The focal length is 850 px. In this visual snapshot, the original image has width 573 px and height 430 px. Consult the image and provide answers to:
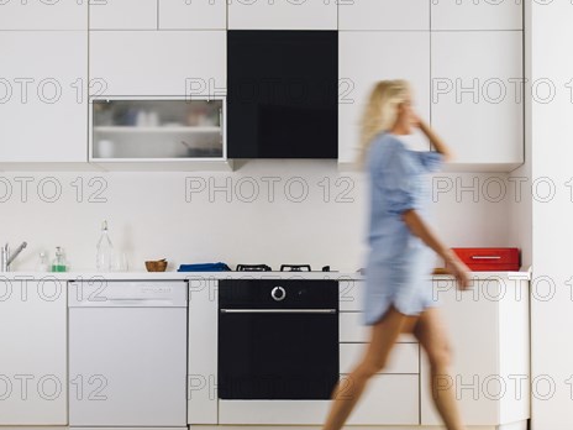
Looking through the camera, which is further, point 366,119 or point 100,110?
point 100,110

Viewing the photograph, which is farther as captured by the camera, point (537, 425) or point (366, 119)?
point (537, 425)

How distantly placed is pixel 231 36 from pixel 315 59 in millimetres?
437

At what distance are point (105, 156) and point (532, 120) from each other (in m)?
2.12

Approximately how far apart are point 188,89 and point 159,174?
0.58 meters

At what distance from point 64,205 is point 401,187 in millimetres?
2330

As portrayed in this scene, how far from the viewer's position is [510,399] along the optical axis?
3.98 meters

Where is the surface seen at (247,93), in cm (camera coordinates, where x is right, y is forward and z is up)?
(-19, 429, 61)

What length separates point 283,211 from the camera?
4.64m

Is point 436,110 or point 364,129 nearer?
point 364,129

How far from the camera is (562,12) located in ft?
13.6

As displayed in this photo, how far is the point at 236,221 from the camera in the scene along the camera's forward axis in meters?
4.64

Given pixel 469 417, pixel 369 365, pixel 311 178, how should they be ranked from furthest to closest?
pixel 311 178
pixel 469 417
pixel 369 365

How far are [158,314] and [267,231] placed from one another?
2.90 ft

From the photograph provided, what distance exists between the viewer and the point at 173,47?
432cm

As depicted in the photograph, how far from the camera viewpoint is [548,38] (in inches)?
163

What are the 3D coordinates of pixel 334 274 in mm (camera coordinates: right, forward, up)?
(223, 4000, -281)

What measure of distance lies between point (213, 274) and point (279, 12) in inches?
54.2

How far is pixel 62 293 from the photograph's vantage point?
4.03 m

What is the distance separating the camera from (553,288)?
160 inches

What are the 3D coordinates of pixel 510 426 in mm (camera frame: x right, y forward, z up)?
(1063, 4017, -1005)

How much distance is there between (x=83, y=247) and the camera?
4661mm

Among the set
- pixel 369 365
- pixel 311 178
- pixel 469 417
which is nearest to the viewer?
pixel 369 365
